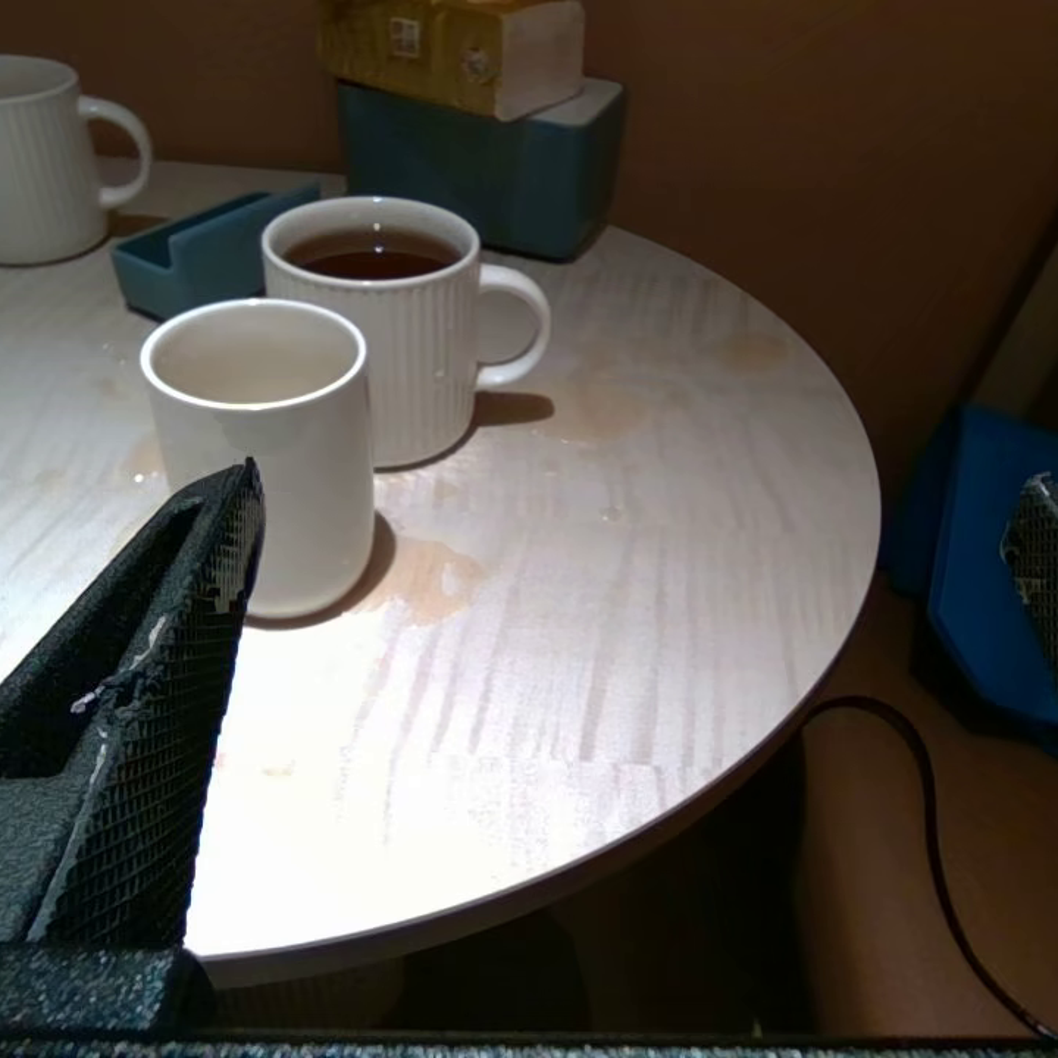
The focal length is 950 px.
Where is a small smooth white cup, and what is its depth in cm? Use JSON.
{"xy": [250, 362], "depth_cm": 34.1}
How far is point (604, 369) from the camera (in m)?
0.52
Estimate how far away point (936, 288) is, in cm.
78.6
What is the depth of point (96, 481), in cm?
42.0
